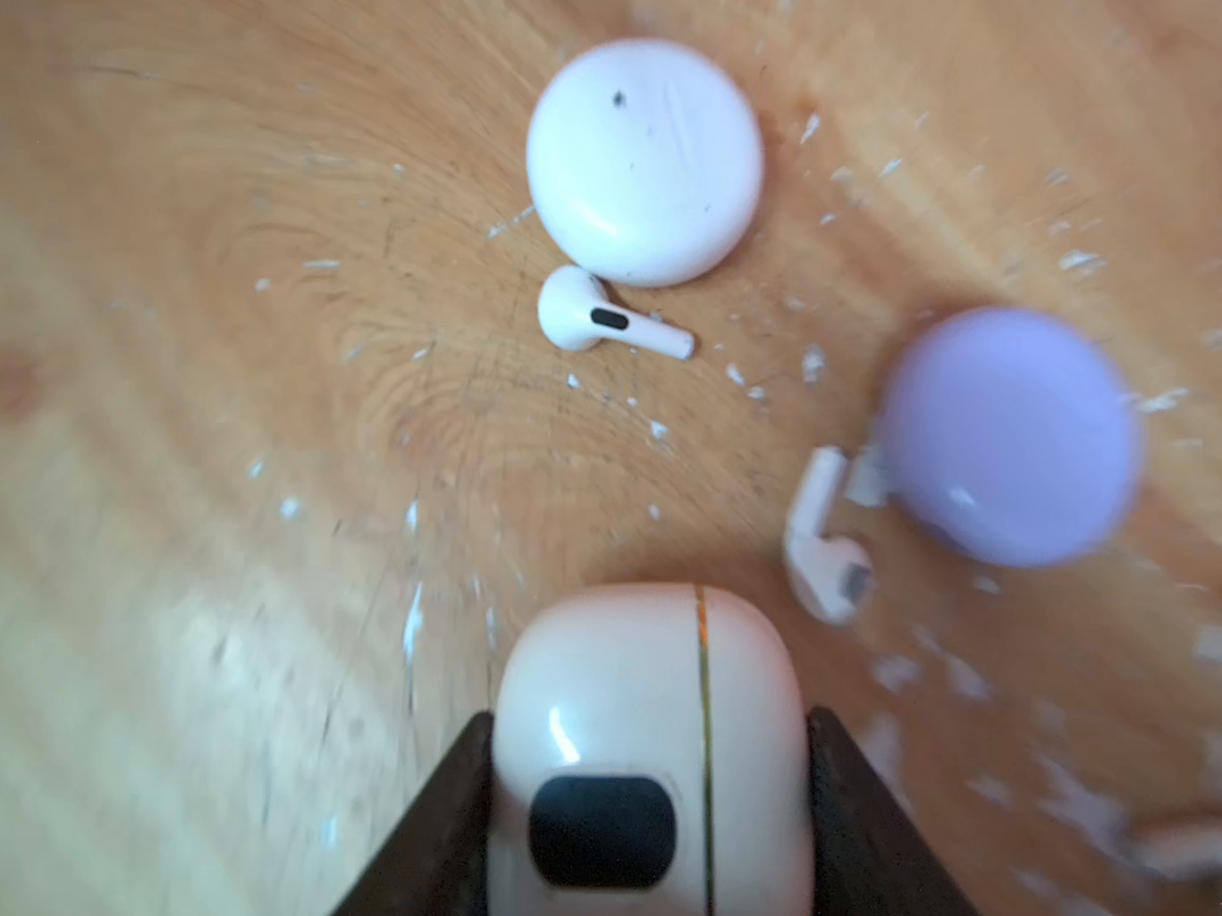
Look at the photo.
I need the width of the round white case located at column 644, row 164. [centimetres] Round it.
5 cm.
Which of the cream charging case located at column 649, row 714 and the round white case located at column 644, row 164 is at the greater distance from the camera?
The round white case.
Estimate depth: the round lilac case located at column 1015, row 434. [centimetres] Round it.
12 cm.
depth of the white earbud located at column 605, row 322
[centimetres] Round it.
12 cm.
